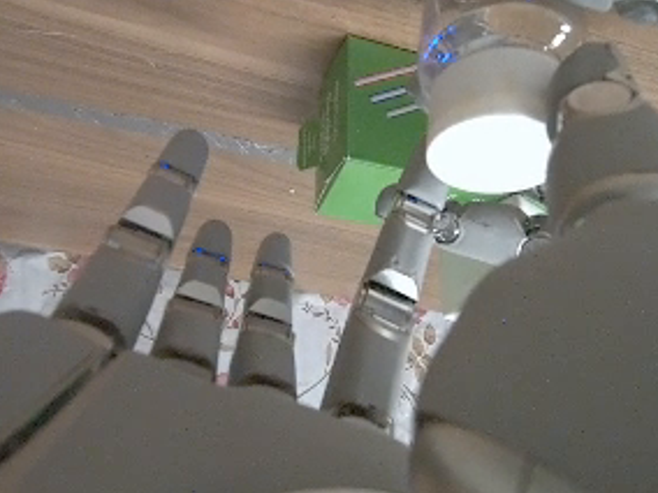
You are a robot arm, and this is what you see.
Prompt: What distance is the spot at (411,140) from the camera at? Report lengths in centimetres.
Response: 26.8 centimetres, roughly.

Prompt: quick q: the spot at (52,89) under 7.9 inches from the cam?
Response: No

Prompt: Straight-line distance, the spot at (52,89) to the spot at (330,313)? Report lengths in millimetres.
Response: About 395 millimetres, straight-line.

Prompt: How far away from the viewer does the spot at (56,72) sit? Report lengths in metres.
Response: The camera is 0.315 metres from the spot at (56,72).

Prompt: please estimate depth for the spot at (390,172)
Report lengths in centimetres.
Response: I'd say 26.2 centimetres.

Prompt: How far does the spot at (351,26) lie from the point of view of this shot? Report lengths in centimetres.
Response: Approximately 28.1 centimetres.

